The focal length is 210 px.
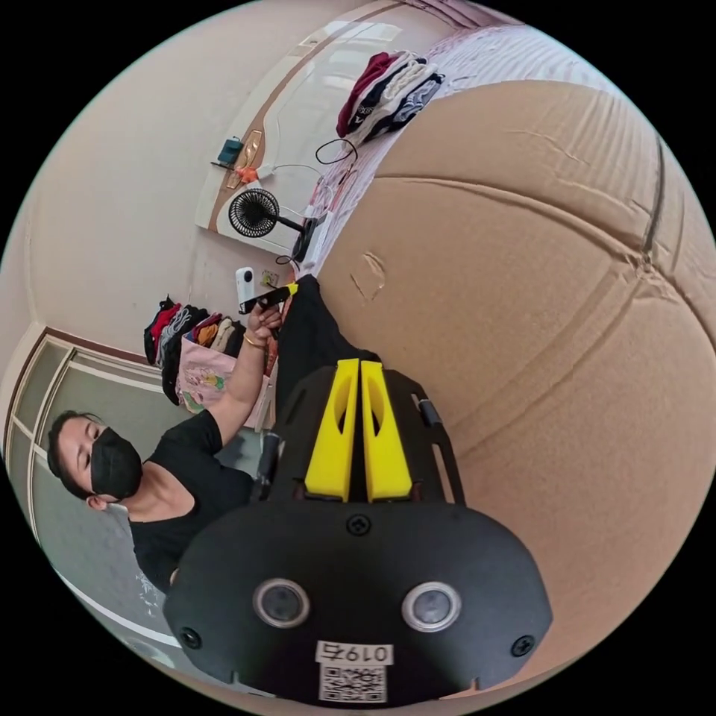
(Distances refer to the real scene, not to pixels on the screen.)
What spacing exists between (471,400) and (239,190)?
55.97 inches

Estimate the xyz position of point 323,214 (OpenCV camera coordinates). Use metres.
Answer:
(-0.153, -0.597, 0.728)

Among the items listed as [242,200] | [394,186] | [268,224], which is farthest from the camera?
[268,224]

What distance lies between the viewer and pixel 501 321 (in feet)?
0.453

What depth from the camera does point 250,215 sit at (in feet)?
2.278

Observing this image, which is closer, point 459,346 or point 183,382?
point 459,346

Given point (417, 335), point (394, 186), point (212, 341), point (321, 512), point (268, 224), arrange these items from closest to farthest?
point (321, 512)
point (417, 335)
point (394, 186)
point (268, 224)
point (212, 341)

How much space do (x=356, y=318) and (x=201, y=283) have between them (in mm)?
1620

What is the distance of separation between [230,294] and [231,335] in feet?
1.108

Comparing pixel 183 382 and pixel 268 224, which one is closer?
pixel 268 224

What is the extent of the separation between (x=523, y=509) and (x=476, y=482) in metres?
0.041

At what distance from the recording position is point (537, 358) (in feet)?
0.364

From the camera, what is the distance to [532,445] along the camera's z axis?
0.101m

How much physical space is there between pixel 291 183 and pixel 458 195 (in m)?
1.136

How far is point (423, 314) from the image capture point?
212 millimetres

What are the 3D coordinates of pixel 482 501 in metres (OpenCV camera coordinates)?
(0.090, 0.103, 0.117)

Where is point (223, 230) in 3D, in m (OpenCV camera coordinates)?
(-0.833, -0.788, 0.956)

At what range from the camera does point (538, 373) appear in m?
0.108

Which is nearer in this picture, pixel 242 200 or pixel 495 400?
pixel 495 400

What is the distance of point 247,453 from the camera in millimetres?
1680

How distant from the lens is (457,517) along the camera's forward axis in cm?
4.4

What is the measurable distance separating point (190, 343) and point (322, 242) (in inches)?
43.90

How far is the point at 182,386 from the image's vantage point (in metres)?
1.325
